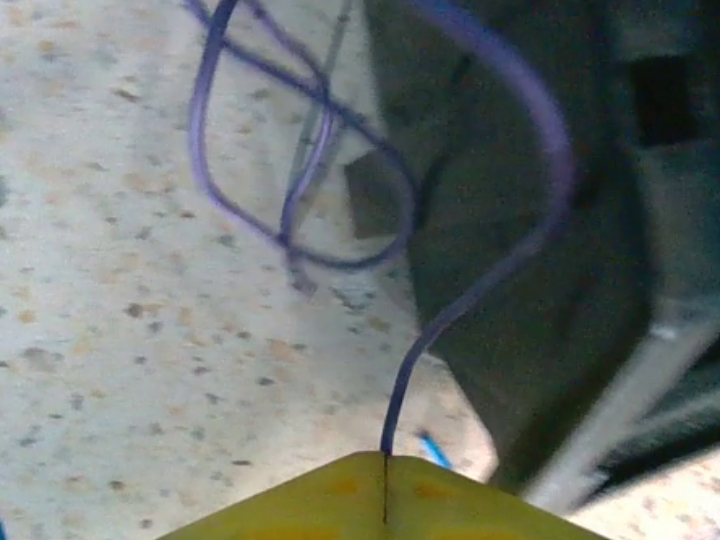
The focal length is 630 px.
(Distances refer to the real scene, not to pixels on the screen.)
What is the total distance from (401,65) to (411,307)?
0.152 feet

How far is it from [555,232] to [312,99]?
2.80 inches

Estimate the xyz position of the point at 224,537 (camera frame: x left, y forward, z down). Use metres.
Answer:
(0.014, 0.068, 0.029)

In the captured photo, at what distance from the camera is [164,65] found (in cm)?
11.2

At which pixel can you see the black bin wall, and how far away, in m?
(573, 197), 0.056 m

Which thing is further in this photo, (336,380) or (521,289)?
(336,380)

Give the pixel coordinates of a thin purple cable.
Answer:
[344,146]

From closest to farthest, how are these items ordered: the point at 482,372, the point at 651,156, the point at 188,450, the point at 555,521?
the point at 651,156, the point at 555,521, the point at 482,372, the point at 188,450

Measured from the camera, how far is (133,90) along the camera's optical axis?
0.362ft

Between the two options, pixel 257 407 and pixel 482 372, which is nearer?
pixel 482 372

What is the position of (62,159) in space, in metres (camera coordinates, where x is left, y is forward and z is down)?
(0.050, 0.107, -0.019)

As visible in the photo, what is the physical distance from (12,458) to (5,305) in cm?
2.5

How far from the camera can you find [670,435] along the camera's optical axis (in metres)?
0.10

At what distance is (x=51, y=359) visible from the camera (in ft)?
0.35

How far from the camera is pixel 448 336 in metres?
0.10

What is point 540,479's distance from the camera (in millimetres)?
77

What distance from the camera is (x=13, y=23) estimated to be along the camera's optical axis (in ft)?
0.34

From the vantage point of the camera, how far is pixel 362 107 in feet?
0.40

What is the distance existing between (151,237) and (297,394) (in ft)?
0.13
